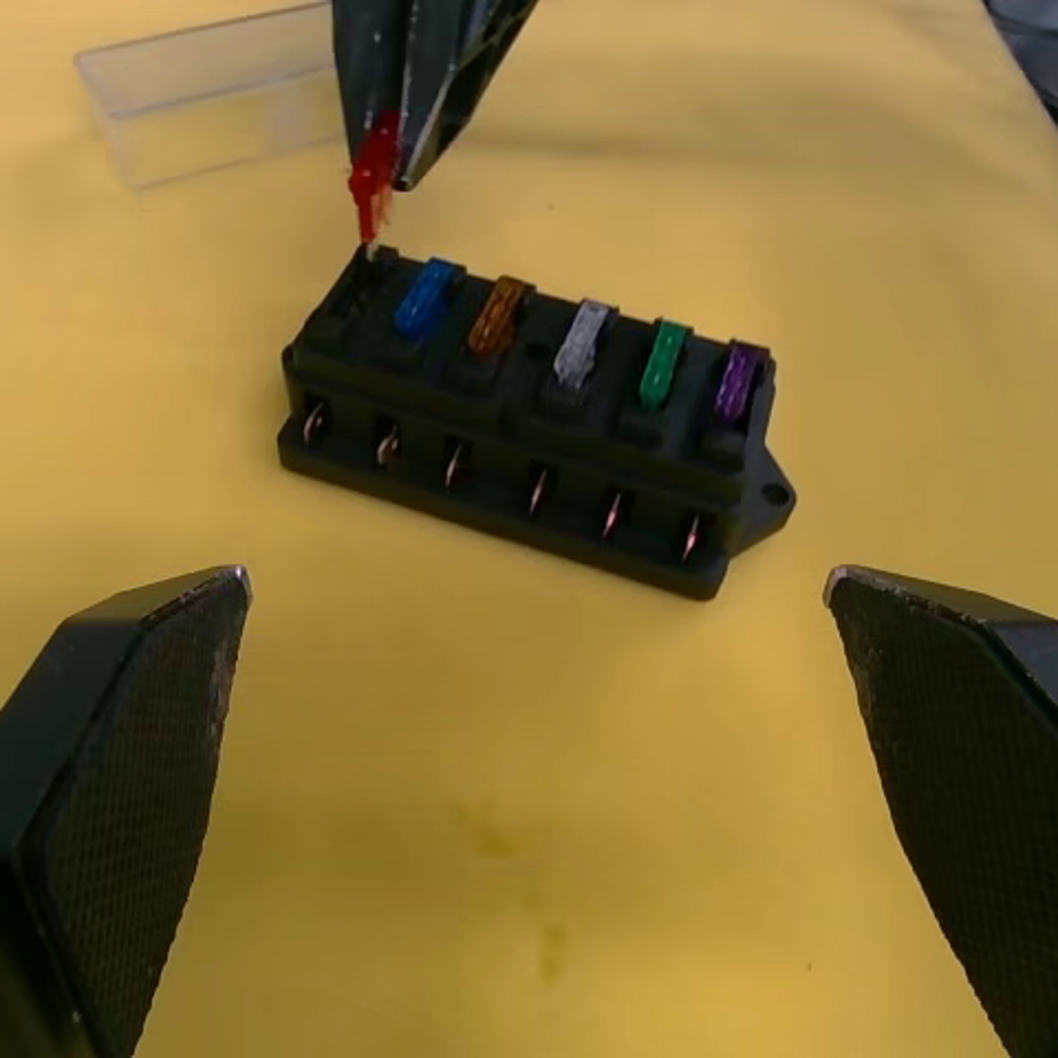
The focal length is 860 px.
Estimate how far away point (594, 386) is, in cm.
16.4
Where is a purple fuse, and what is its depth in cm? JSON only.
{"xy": [746, 358], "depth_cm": 16.3}
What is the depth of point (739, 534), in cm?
16.5
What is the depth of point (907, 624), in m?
0.086
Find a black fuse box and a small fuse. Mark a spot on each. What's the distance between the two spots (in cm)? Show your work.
Black fuse box: at (437, 428), depth ≈ 16.8 cm
Small fuse: at (574, 364), depth ≈ 16.0 cm
Offset in the image plane ≈ 2.8 cm
Depth offset = 16.8 - 16.0 = 0.8 cm
Distance = √(offset in the image plane² + depth offset²) = √(2.8² + 0.8²) = 2.9 cm
